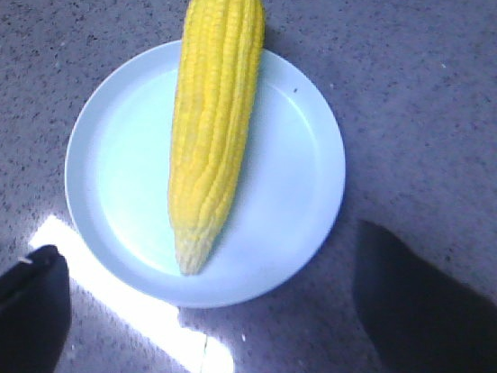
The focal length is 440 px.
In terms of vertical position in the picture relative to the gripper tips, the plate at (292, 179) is further up.
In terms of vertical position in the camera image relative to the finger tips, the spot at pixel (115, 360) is further down.
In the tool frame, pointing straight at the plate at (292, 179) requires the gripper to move down.
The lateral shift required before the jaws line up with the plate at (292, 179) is 0.05 m right.
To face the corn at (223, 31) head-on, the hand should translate 0.01 m right and 0.04 m up.
